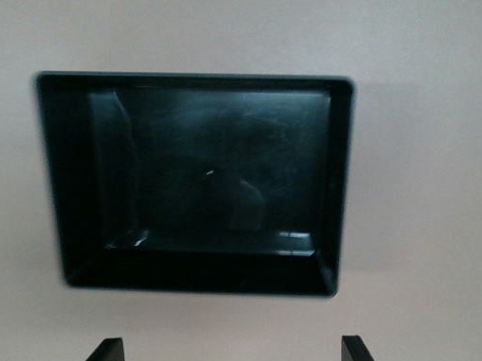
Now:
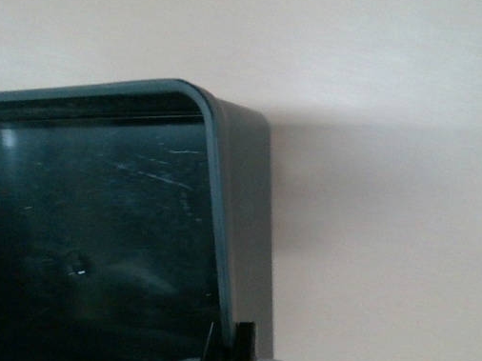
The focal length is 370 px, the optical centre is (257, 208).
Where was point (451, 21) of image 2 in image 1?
[385, 1]
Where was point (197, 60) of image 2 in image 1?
[225, 41]
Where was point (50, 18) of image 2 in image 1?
[119, 22]
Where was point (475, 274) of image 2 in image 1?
[422, 165]
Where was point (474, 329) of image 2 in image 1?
[427, 203]
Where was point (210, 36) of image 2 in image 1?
[232, 25]
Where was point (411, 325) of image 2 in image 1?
[385, 207]
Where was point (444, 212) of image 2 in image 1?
[397, 125]
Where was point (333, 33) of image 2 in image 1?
[314, 15]
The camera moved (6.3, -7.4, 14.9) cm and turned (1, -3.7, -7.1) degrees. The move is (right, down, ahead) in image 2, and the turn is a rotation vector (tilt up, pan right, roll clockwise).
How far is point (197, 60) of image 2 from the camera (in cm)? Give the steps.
In image 1: (225, 41)
Lens distortion: small
Without the rotation = (225, 41) rotated by (-1, 3.7, 7.1) degrees = (269, 48)
Disparity in x = 269 - 197 = 72 px
Pixels from centre = 269 - 257 = 12 px
Depth = (focal length * move right - pixels from centre * move ahead) / disparity = (370 * 6.3 - 12 * 14.9) / 72 = (2331 - 178.8) / 72 = 2152.2 / 72 = 29.9 cm
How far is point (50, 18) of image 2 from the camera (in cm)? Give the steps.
In image 1: (119, 22)
Lens distortion: small
Without the rotation = (119, 22) rotated by (-1, 3.7, 7.1) degrees = (169, 20)
Disparity in x = 169 - 50 = 119 px
Pixels from centre = 169 - 257 = -88 px
Depth = (focal length * move right - pixels from centre * move ahead) / disparity = (370 * 6.3 - (-88) * 14.9) / 119 = (2331 - (-1311.2)) / 119 = 3642.2 / 119 = 30.6 cm
